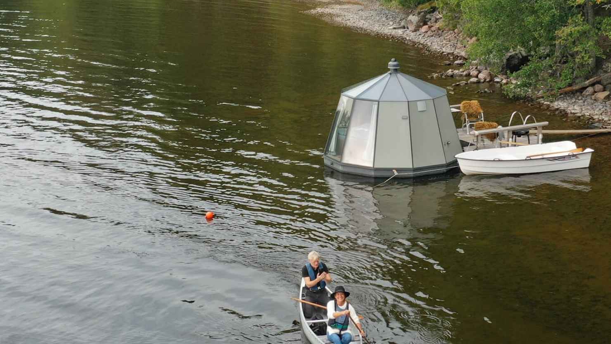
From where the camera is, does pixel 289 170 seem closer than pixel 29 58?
Yes

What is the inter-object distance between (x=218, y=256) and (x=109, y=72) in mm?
23866

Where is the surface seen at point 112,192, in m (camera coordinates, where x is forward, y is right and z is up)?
(23.99, -6.45, -0.69)

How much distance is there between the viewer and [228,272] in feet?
62.9

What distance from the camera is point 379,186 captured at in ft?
83.2

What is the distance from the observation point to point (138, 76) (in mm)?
39972

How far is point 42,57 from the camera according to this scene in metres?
43.9

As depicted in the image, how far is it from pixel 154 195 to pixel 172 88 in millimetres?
14776

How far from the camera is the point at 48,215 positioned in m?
22.2

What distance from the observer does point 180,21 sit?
58888mm

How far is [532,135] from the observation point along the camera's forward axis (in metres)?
28.2

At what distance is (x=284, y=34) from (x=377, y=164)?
99.2 feet

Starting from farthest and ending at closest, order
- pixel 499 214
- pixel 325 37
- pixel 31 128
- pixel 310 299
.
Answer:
1. pixel 325 37
2. pixel 31 128
3. pixel 499 214
4. pixel 310 299

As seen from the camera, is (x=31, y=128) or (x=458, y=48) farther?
(x=458, y=48)

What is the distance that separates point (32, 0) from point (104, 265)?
189ft

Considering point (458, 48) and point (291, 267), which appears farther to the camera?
point (458, 48)

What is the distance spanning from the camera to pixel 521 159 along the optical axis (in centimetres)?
2623

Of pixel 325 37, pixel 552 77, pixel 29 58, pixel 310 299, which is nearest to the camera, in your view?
pixel 310 299

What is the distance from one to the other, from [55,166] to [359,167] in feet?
36.2

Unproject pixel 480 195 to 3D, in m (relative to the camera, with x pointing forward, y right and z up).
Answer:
(24.66, 5.87, -0.77)

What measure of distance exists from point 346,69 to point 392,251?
2274 centimetres

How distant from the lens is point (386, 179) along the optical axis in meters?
25.9

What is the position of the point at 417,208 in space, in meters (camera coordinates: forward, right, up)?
(23.64, 3.61, -1.17)
